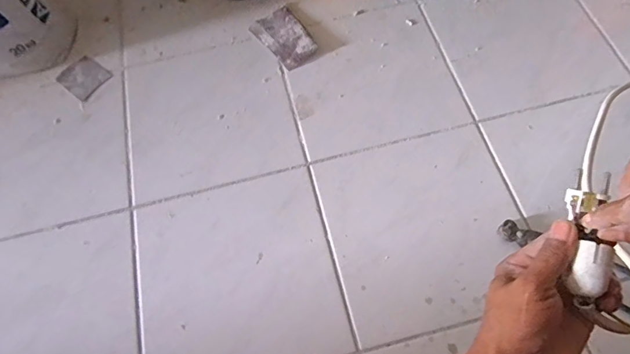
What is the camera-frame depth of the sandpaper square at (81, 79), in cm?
77.9
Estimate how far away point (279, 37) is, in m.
0.774
